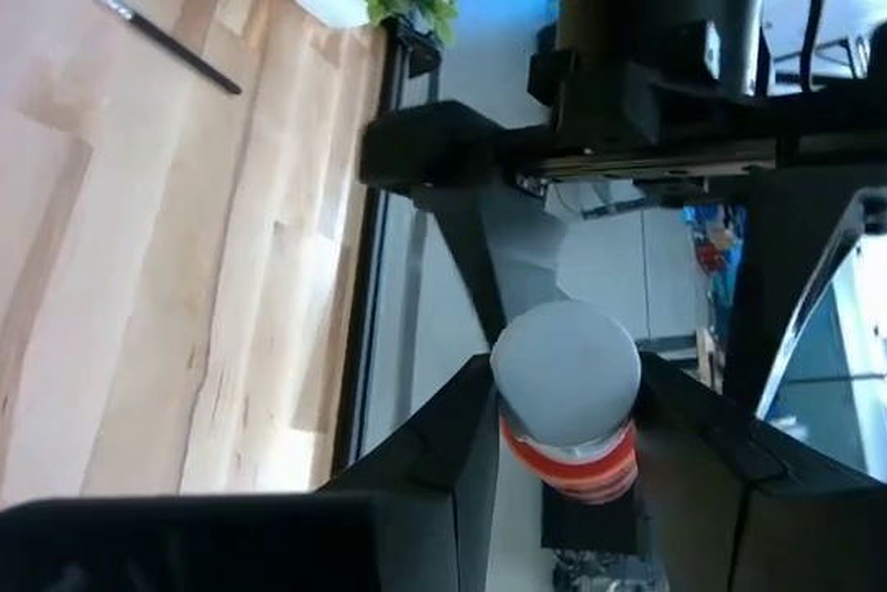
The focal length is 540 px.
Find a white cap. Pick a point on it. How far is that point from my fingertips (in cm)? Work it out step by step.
Where the fingertips would meet: at (575, 383), depth ≈ 10.9 cm
White cap: at (564, 360), depth ≈ 9.7 cm
Ahead = object depth - fingertip depth = 9.7 - 10.9 = -1.2 cm
Right of the fingertips ≈ -0.3 cm
Down from the fingertips ≈ -0.6 cm
Total distance = sqrt(ahead^2 + right^2 + down^2) = sqrt((-1.2)^2 + (-0.3)^2 + (-0.6)^2) = 1.4 cm
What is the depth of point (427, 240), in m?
2.120
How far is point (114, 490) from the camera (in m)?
0.310
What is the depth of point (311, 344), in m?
0.457
